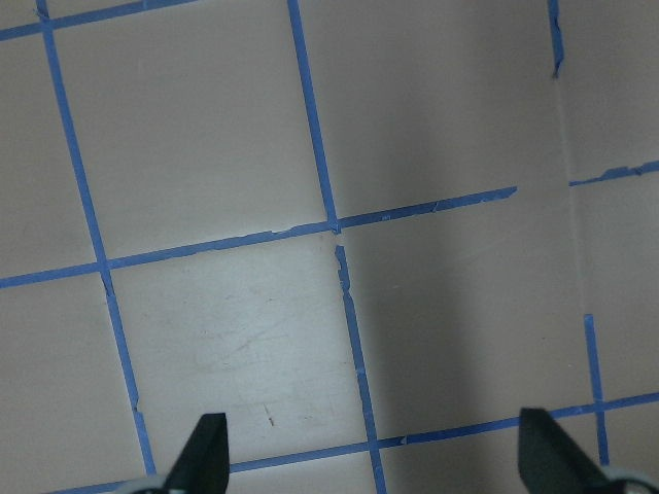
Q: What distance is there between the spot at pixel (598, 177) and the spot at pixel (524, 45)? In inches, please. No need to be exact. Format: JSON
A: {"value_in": 6}
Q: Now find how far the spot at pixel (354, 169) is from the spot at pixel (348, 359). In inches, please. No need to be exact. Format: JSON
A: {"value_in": 8}
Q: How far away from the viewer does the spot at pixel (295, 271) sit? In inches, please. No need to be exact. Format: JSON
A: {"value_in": 19}
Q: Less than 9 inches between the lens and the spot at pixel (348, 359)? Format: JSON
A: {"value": false}
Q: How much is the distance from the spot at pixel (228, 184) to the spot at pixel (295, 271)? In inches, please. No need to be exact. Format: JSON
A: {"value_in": 4}
